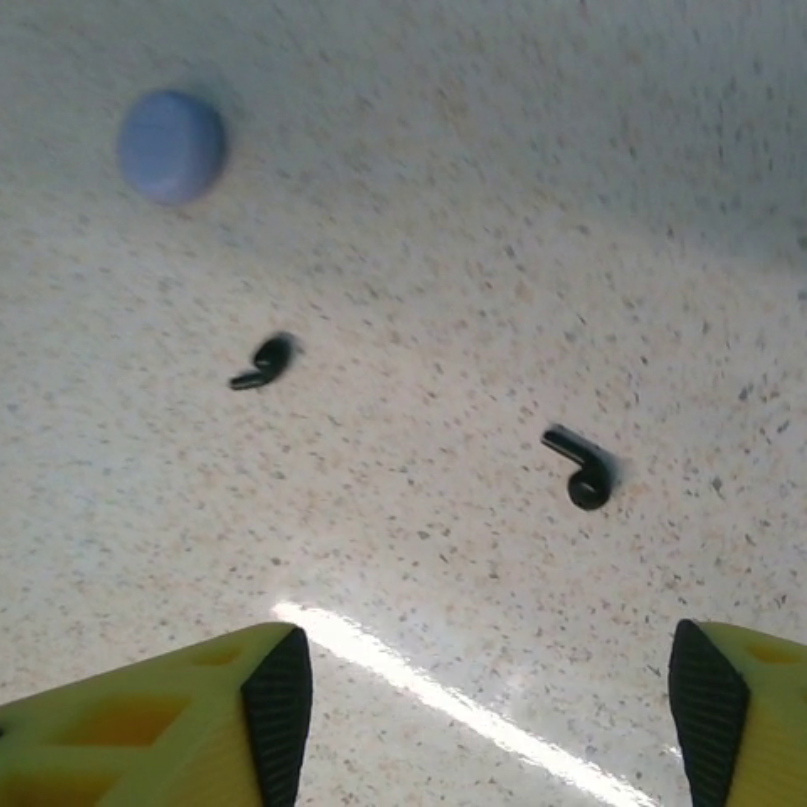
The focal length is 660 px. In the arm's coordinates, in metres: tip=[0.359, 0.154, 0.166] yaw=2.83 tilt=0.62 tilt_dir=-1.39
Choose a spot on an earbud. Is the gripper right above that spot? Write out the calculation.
Earbud: pixel (590, 483)
Going straight down, the gripper lands at: (621, 537)
Gap right in the picture ≈ -0.009 m
Gap up in the picture ≈ 0.019 m
Picture right, in the arm's axes = (cos(yaw), sin(yaw)) = (cos(2.83), sin(2.83)) = (-0.952, 0.307)
Picture up, in the arm's axes = (-sin(yaw), cos(yaw)) = (-0.307, -0.952)
Move = gap right × picture right + gap up × picture up = -0.009 × (-0.952, 0.307) + 0.019 × (-0.307, -0.952) = (0.003, -0.021) m
New position = tip + move = (0.359, 0.154) + (0.003, -0.021) = (0.362, 0.133) m
Length of the move = √(0.003² + (-0.021)²) = 0.021 m
Lined up (within 0.02 m)? 0.021 ≥ 0.02, so no
